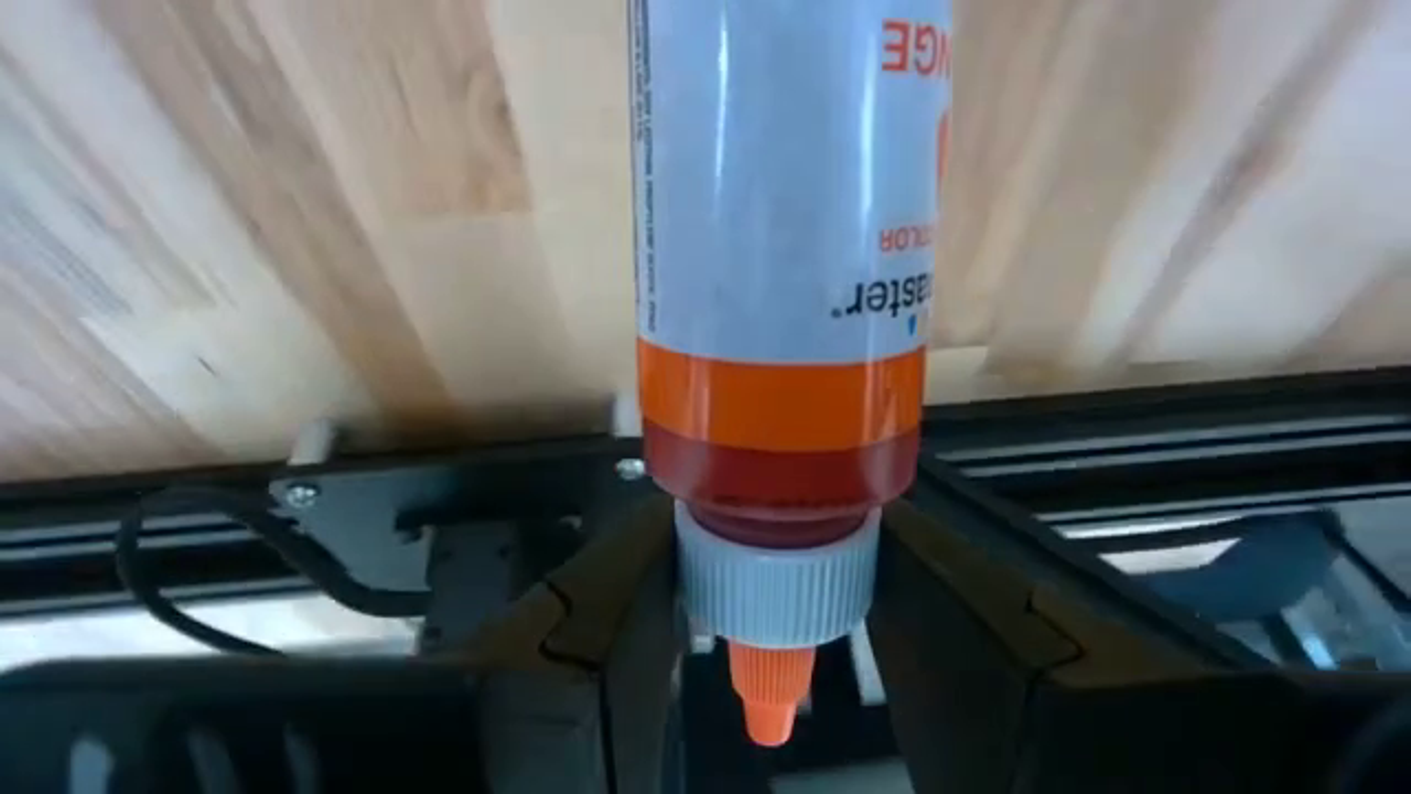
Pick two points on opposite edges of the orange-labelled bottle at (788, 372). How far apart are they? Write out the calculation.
True size ~ 3.2 cm
Edges: (638, 372), (922, 372)
Apparent size = 922 - 638 = 284 px
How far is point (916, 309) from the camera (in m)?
0.08
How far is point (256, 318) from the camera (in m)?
0.20
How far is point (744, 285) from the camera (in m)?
0.07
